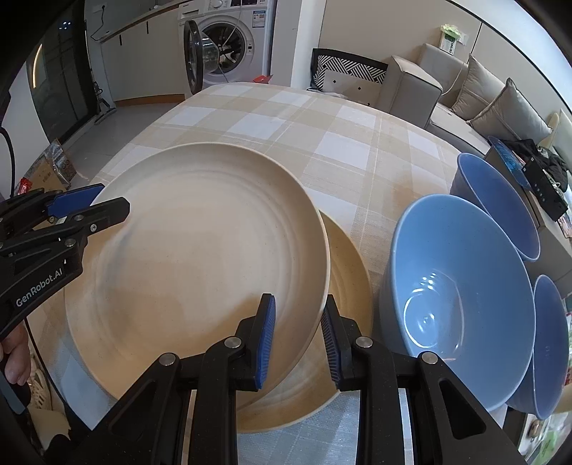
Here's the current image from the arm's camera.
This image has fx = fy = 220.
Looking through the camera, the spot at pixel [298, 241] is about 14 centimetres away.
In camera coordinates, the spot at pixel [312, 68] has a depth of 119 centimetres.
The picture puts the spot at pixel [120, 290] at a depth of 13 centimetres.
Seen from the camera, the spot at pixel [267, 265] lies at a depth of 14 centimetres.
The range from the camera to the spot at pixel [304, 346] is 11 centimetres.
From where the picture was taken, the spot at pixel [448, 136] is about 71 centimetres away.
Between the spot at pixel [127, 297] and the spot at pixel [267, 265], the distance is 11 centimetres.
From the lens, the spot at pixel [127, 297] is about 13 centimetres away.
